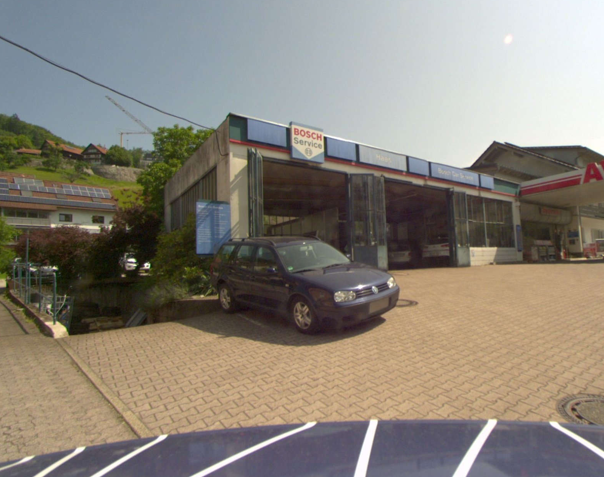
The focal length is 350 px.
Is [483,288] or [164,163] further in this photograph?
[164,163]

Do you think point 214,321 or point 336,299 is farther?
point 214,321

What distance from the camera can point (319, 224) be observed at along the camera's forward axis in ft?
49.9

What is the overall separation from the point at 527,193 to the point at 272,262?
1857 cm

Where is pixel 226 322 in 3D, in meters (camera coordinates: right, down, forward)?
(-1.42, 1.67, 7.43)

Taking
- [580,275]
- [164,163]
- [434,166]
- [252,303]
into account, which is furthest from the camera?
[164,163]

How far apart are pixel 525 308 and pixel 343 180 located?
10.4 m

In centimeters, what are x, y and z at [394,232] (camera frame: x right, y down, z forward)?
(744, -50, 2685)

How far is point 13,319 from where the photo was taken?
974cm

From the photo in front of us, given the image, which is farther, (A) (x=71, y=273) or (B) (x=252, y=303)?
(A) (x=71, y=273)

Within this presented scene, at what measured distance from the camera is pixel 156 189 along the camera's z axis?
46.6 metres

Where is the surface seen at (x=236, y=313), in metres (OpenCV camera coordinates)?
(-1.20, 1.46, 7.23)

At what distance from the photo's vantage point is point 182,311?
9151 mm

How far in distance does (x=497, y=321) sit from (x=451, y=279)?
5.69 metres

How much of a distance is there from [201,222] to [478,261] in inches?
519

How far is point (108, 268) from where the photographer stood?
18.7 m

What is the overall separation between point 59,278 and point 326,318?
16.1 metres

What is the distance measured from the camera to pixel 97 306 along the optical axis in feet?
57.7

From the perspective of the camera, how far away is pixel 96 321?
16.6 meters

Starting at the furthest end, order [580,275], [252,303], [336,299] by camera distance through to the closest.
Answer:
[580,275]
[252,303]
[336,299]

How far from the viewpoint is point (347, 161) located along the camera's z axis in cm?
1274

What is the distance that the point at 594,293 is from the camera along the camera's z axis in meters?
7.67

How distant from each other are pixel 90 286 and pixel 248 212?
11.3 m
